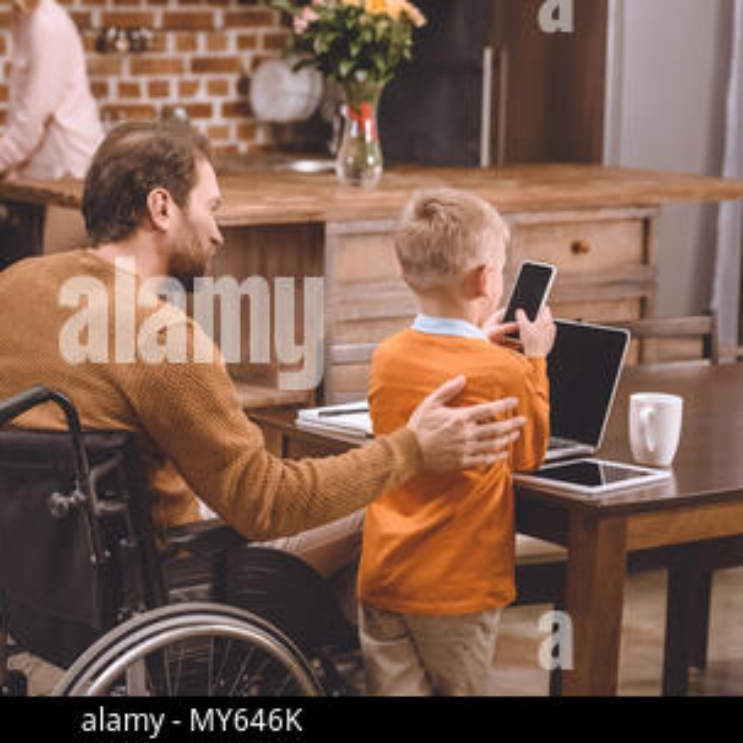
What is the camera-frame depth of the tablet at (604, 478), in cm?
386.0
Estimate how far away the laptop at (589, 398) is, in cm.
409.3
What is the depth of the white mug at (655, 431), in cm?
395.7
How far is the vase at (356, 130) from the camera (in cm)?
757.4
